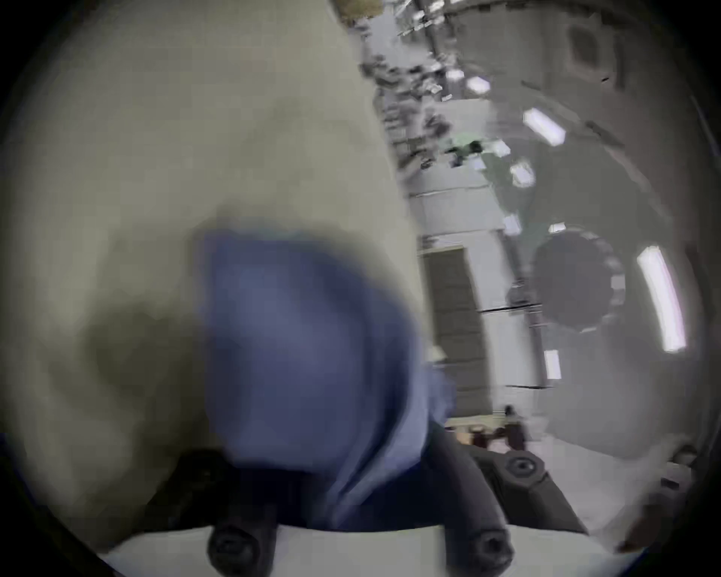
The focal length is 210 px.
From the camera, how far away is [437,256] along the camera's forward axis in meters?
1.433
